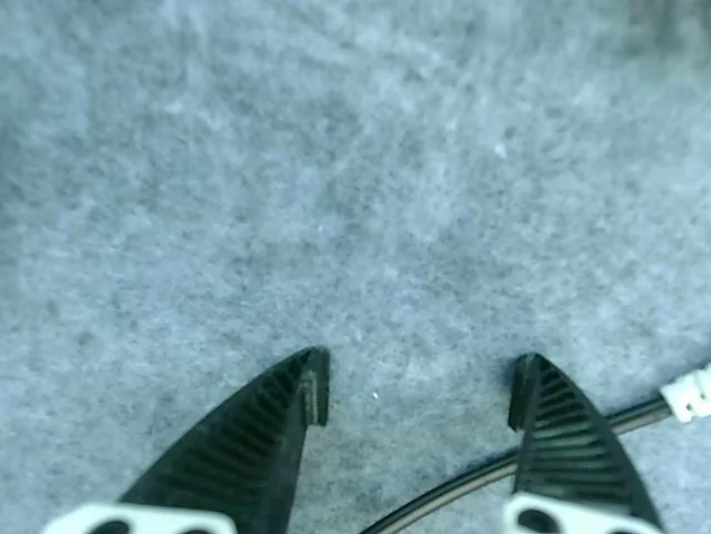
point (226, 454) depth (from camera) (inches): 3.6
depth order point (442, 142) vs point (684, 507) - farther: point (684, 507)
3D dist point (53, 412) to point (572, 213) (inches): 5.6
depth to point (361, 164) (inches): 4.4
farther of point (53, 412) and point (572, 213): point (53, 412)
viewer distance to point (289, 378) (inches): 4.3
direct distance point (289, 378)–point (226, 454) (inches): 0.9
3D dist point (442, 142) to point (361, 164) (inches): 0.7
